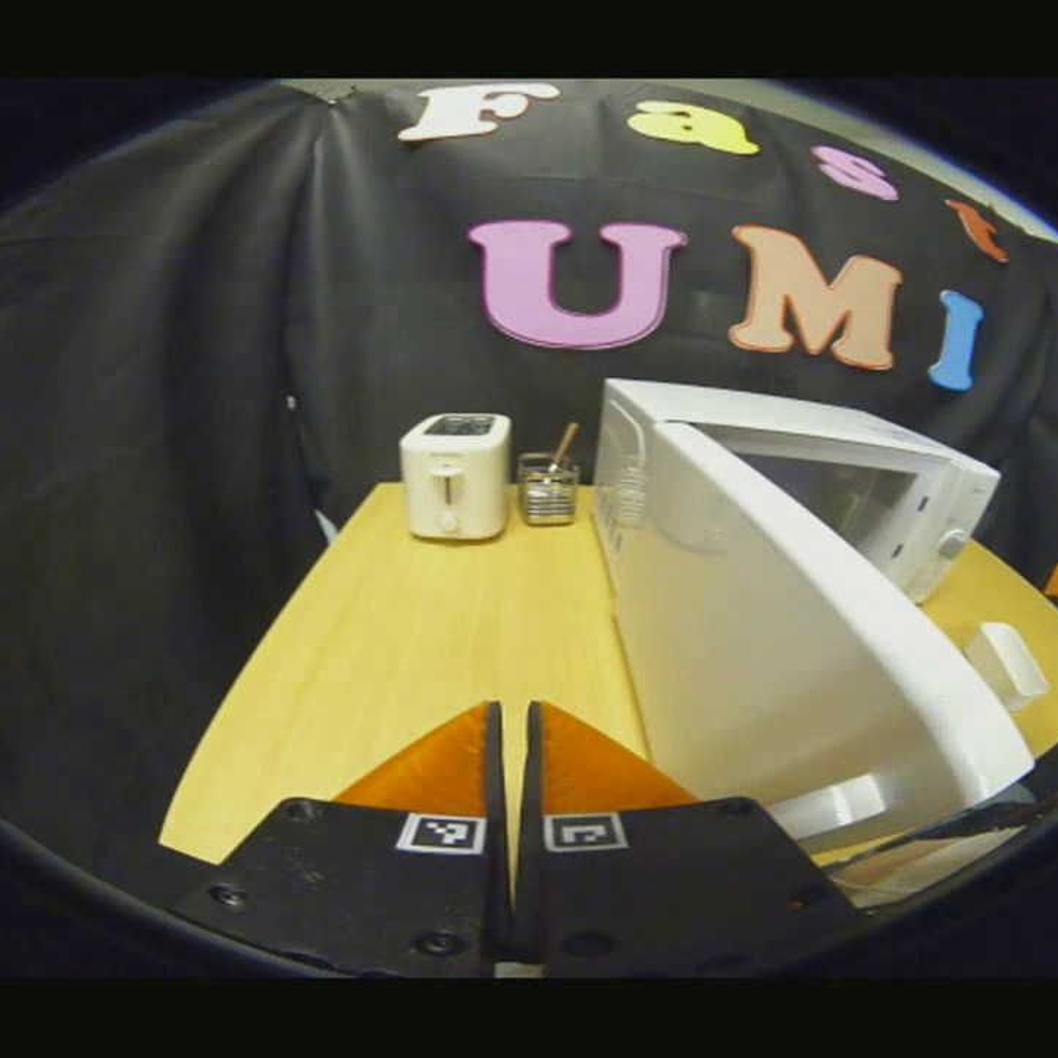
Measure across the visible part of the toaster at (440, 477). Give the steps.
Physical size: about 12.9 cm
Edges: (401, 477), (507, 477)
Size in pixels = 507 - 401 = 106 px
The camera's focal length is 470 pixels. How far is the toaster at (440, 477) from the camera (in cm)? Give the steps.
Depth = focal length * physical size / size in pixels = 470 * 12.9 / 106 = 57.2 cm
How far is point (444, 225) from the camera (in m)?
0.589
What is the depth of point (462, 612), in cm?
47.0
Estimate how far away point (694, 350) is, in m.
0.645
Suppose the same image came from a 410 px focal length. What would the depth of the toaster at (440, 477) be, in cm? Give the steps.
Depth = focal length * physical size / size in pixels = 410 * 12.9 / 106 = 49.9 cm
